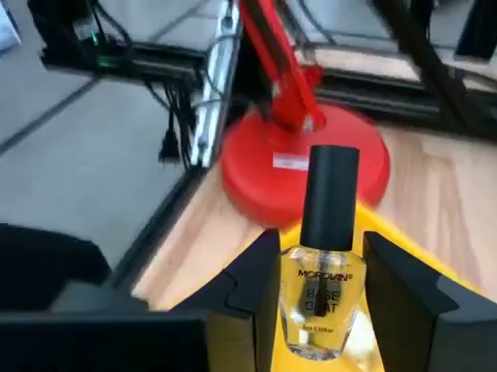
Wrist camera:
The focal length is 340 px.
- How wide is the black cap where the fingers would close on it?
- 1.3 cm.
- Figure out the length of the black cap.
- 2.7 cm.
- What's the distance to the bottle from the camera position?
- 8.2 cm.
